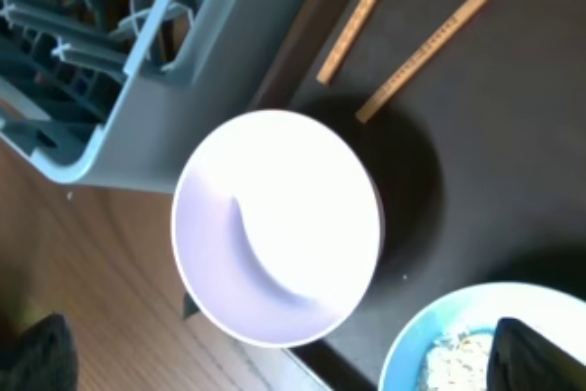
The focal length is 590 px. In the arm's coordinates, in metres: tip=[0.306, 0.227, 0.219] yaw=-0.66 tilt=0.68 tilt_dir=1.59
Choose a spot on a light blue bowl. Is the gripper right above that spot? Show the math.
Light blue bowl: at (467, 310)
Where the gripper would land: (481, 258)
Offset right in the image ≈ -0.004 m
Offset up in the image ≈ -0.022 m
Image right, in the arm's axes = (cos(yaw), sin(yaw)) = (cos(-0.66), sin(-0.66)) = (0.790, -0.613)
Image up, in the arm's axes = (-sin(yaw), cos(yaw)) = (0.613, 0.790)
Move = offset right × image right + offset up × image up = -0.004 × (0.790, -0.613) + (-0.022) × (0.613, 0.790) = (-0.017, -0.015) m
New position = tip + move = (0.306, 0.227) + (-0.017, -0.015) = (0.289, 0.212) m
Distance to move = √((-0.017)² + (-0.015)²) = 0.023 m
Lined up (within 0.02 m)? 0.023 ≥ 0.02, so no
